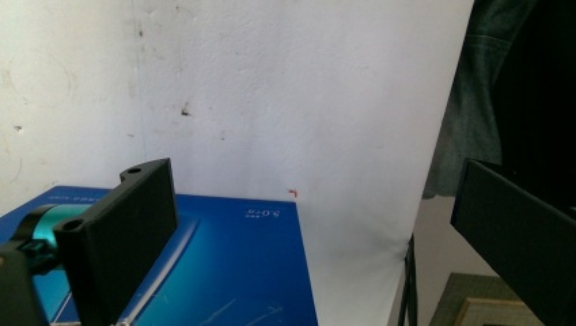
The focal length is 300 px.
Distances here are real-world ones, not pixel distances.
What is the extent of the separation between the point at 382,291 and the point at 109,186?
0.339 metres

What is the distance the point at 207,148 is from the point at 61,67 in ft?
0.474

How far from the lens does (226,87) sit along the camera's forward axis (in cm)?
27.7

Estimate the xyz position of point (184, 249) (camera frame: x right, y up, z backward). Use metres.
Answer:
(-0.079, -0.065, -0.223)

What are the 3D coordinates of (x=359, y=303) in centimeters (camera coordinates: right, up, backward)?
(9.1, -17.9, -37.5)

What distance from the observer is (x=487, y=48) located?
36.2cm

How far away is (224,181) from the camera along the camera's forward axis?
12.09 inches

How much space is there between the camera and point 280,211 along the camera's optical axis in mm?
295

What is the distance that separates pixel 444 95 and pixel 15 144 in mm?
421

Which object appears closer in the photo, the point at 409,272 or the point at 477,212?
the point at 477,212

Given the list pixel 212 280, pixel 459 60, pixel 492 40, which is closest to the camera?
pixel 212 280

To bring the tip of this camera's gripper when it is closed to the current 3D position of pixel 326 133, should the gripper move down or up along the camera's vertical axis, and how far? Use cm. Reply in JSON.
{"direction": "up", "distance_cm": 3.7}

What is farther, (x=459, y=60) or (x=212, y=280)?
(x=459, y=60)

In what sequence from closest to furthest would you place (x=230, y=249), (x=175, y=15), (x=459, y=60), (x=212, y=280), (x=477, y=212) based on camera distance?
(x=477, y=212) → (x=212, y=280) → (x=230, y=249) → (x=175, y=15) → (x=459, y=60)

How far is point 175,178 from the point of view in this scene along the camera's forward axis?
30.0 cm

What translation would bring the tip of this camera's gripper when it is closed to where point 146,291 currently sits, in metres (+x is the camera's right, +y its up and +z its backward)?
(-0.097, -0.072, -0.067)

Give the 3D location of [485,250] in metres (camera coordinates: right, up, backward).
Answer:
(0.058, -0.026, -0.086)

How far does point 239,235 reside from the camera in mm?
249

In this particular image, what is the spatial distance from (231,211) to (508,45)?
0.380 meters

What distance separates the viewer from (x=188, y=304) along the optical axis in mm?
175

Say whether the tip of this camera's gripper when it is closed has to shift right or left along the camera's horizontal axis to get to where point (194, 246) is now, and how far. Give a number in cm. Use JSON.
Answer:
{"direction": "left", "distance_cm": 8.2}

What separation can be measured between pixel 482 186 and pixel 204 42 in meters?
0.248

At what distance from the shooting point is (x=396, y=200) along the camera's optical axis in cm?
32.9

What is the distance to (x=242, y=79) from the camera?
0.275m

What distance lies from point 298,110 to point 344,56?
6.6cm

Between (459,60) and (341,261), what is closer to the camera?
(341,261)

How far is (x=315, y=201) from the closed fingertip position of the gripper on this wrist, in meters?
0.213
